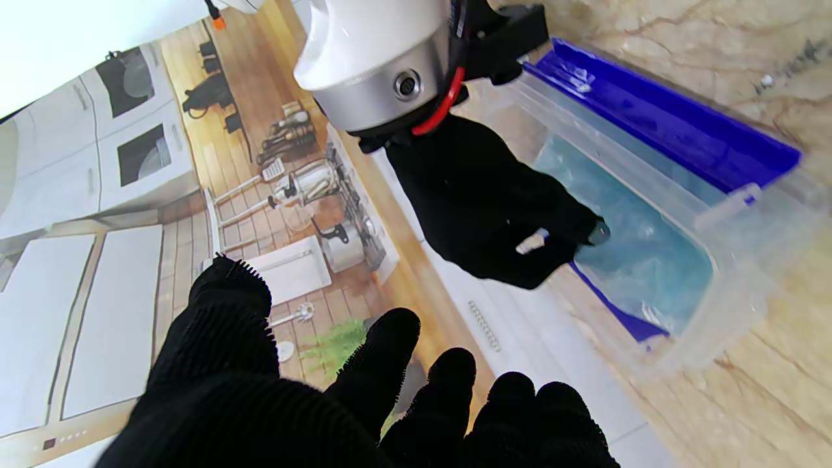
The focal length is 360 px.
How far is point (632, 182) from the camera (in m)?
0.159
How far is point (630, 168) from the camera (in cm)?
16.1
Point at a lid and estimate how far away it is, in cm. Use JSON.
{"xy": [732, 155], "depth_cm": 15.1}
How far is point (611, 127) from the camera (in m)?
0.185
